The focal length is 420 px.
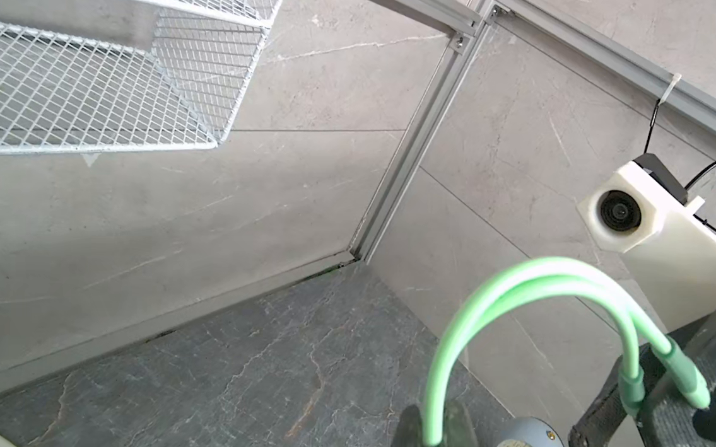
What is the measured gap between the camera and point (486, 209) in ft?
2.158

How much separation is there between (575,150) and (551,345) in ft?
0.933

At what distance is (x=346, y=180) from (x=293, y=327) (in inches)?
8.31

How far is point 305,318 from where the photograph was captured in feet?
2.010

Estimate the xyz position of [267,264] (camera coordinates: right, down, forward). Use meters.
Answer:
(-0.123, 0.052, 0.648)

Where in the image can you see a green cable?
[485, 303]

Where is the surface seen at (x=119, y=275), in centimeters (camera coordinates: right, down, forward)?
(-23.1, 4.6, 47.9)

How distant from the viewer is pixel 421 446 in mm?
86

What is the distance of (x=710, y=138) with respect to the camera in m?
0.442

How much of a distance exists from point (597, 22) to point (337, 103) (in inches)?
14.06

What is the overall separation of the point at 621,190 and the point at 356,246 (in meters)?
0.640

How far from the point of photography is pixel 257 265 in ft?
2.083

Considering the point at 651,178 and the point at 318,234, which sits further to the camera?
the point at 318,234

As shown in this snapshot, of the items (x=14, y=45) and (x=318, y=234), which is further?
(x=318, y=234)

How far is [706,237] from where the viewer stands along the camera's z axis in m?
0.154

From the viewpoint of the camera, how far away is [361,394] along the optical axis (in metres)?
0.551

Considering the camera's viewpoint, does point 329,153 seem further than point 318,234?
No

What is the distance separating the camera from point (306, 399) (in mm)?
520
